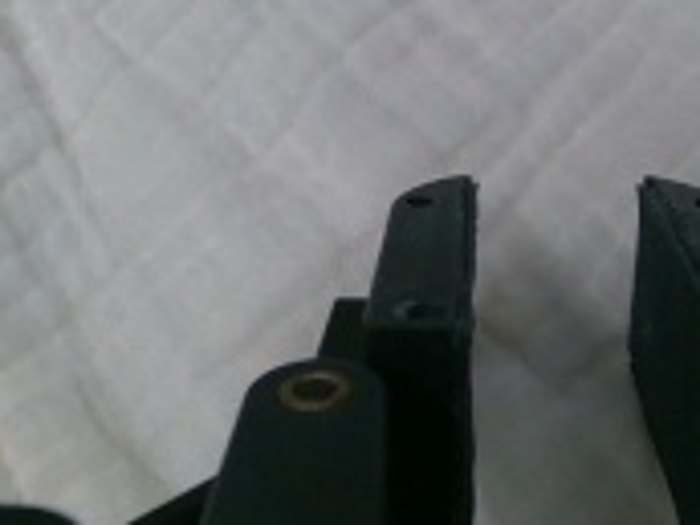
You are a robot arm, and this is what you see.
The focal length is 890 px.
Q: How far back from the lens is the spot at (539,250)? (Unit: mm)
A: 118
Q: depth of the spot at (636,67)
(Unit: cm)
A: 12.6
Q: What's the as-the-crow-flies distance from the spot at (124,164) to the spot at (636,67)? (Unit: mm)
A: 77
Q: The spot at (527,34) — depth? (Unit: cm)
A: 13.1
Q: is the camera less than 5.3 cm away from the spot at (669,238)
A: nope
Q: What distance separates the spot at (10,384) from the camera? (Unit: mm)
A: 124
